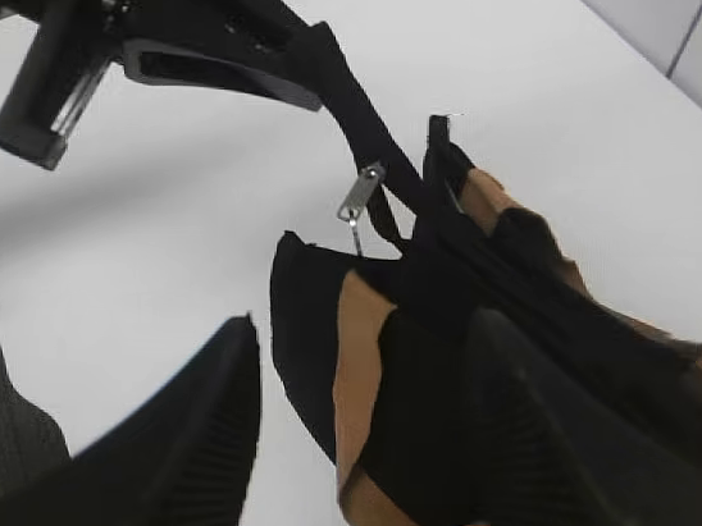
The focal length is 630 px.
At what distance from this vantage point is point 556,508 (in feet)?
0.243

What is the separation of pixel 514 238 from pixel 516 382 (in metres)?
0.142

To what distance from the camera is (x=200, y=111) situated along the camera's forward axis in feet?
1.878

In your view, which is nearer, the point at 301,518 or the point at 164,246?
the point at 301,518

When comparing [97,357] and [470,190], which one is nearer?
[470,190]

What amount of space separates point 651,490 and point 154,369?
0.424 meters

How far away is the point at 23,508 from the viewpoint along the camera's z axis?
0.067 m

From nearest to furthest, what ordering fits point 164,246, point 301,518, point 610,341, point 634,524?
point 634,524 → point 610,341 → point 301,518 → point 164,246

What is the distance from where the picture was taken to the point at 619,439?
3.08 inches

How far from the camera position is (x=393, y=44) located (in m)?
0.586

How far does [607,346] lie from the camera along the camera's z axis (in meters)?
0.205

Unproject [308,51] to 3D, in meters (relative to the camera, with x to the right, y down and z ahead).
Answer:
(-0.016, -0.079, 0.233)

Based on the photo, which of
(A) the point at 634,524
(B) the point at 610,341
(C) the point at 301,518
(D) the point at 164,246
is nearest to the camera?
(A) the point at 634,524

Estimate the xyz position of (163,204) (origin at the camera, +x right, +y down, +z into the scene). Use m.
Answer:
(-0.155, -0.049, 0.525)

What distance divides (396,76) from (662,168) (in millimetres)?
239

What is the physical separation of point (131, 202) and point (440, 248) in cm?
37.3

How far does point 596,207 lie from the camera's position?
0.471m

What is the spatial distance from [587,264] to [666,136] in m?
0.139

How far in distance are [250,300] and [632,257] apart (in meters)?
0.279

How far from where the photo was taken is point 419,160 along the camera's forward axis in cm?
51.4

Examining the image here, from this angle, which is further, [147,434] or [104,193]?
[104,193]

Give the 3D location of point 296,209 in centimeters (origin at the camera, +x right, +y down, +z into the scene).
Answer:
(-4.4, -4.3, 50.5)

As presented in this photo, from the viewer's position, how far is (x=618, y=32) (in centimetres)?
57.0
